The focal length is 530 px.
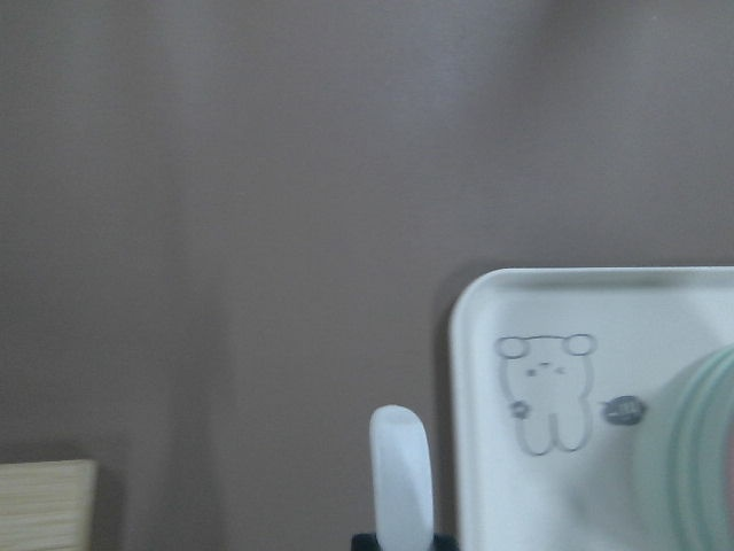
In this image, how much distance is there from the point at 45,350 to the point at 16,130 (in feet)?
0.38

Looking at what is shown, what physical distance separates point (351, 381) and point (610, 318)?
0.16m

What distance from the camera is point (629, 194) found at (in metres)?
0.34

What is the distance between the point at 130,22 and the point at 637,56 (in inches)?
12.84

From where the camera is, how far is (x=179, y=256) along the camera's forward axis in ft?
0.90

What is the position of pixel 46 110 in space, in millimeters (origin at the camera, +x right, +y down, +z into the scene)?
(-168, -88, 278)

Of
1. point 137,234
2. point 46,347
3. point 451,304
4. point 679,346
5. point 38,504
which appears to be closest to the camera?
point 38,504

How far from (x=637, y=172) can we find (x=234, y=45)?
261 mm

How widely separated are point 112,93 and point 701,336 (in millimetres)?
366

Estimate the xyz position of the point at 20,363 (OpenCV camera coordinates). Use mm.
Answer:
(-161, 39, 247)

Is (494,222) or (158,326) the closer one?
(158,326)

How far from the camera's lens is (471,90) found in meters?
0.33

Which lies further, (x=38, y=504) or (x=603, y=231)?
(x=603, y=231)

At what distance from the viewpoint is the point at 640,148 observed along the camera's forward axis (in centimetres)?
34.7

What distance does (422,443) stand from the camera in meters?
0.17

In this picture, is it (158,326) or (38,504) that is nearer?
(38,504)

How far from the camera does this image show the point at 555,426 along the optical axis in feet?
0.95

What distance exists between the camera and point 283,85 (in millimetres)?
308

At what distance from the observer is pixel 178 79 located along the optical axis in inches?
11.68

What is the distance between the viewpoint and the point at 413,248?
0.982ft

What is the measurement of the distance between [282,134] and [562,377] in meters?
0.21

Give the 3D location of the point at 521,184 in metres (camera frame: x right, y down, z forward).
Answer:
(0.093, -0.057, 0.323)

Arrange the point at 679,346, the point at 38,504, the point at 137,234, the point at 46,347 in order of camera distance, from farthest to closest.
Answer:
the point at 679,346 > the point at 137,234 > the point at 46,347 > the point at 38,504
